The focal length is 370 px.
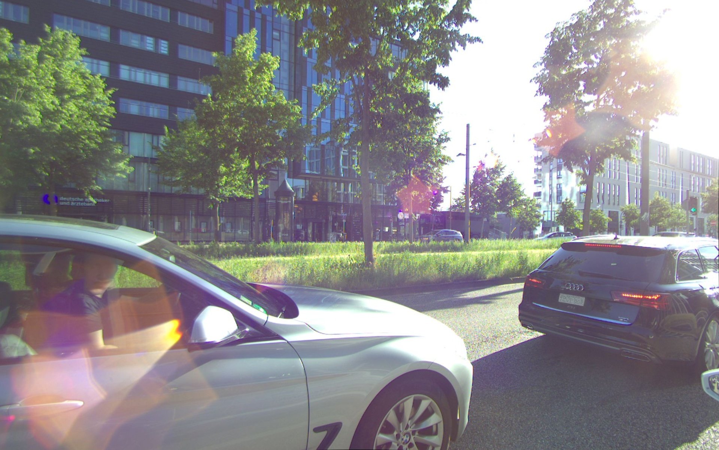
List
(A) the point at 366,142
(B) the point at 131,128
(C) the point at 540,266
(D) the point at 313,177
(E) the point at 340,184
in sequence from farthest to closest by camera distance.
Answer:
(E) the point at 340,184 > (D) the point at 313,177 > (B) the point at 131,128 > (A) the point at 366,142 > (C) the point at 540,266

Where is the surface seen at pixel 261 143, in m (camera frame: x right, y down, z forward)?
(-5.52, -4.48, 20.31)

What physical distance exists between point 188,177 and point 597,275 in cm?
2785

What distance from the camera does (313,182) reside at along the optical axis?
53.3 meters

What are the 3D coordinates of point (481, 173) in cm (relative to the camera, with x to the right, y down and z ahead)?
(1381, -602, 4276)

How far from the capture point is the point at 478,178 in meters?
42.9

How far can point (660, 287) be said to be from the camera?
364 cm

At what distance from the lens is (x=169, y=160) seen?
26.7 m

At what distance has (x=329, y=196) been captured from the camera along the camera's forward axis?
4916 cm

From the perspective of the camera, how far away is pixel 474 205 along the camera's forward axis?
45515 millimetres

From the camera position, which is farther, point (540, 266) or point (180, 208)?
point (180, 208)

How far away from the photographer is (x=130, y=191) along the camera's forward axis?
3755 cm

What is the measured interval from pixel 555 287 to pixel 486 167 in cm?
4257

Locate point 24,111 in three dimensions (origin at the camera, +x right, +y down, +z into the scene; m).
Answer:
(-13.16, -4.35, 14.37)

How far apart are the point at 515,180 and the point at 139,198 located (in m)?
36.2

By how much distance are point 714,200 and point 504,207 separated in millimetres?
45417

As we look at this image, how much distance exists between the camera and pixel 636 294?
12.2 feet

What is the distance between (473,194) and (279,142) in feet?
99.9

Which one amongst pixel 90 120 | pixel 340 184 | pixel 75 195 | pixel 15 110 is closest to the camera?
pixel 15 110

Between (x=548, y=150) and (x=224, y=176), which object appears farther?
(x=224, y=176)

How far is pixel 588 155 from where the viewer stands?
1445 cm

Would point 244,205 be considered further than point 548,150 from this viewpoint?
Yes

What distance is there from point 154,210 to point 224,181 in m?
17.0
